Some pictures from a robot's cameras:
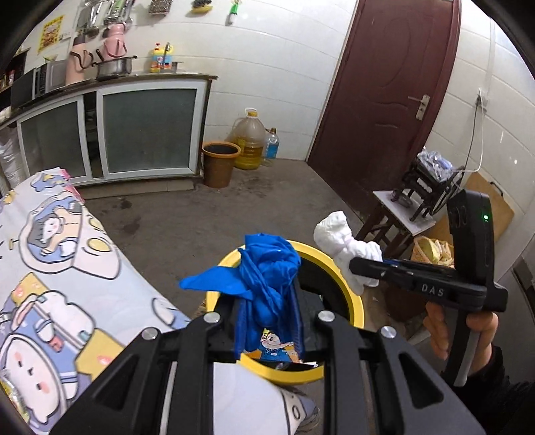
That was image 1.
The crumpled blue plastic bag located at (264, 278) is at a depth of 10 cm.
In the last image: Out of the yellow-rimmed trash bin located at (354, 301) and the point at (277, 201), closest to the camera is the yellow-rimmed trash bin located at (354, 301).
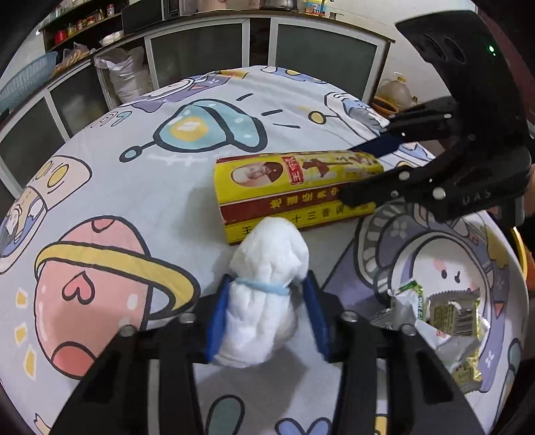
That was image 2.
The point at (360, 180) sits 13 cm from the camera.
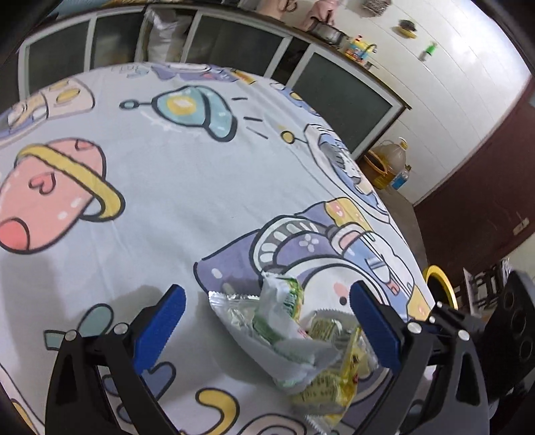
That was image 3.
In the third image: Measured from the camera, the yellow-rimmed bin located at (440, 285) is 44 cm away.
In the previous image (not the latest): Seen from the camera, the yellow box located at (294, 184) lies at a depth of 12 cm.
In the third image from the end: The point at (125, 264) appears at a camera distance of 26 cm.
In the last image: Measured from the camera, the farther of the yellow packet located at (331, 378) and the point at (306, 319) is the point at (306, 319).
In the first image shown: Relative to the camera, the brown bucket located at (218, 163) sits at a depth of 122 cm.
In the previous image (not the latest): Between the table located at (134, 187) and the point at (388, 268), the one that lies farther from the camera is the table located at (134, 187).
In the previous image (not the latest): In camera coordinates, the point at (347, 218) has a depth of 15 cm.
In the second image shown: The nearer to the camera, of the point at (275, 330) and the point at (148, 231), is the point at (275, 330).
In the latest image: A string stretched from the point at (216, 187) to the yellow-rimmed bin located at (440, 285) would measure 65 cm.
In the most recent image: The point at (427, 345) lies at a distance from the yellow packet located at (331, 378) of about 7 cm.
